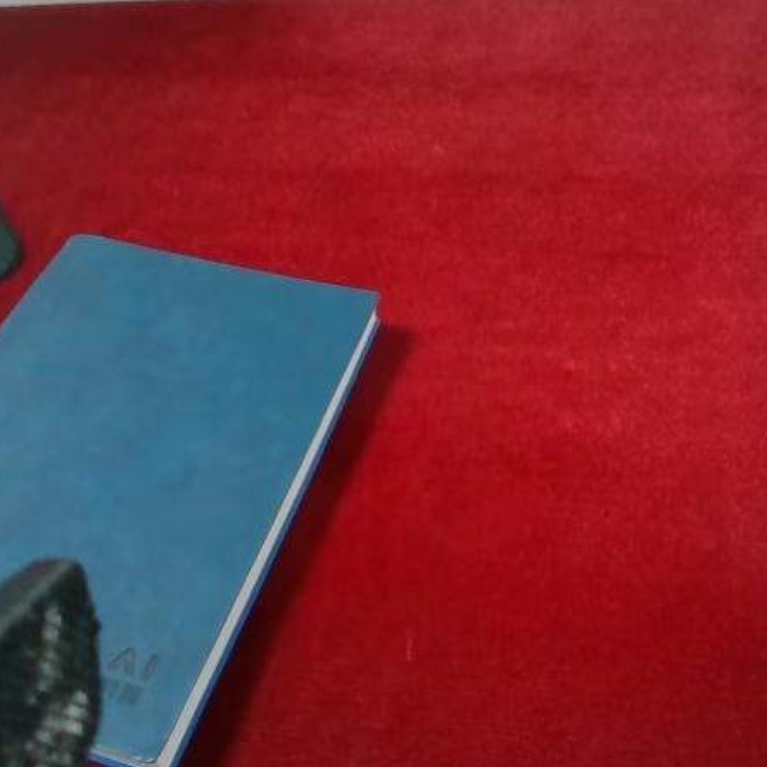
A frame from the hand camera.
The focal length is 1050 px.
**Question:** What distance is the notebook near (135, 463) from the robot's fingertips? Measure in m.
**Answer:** 0.320 m

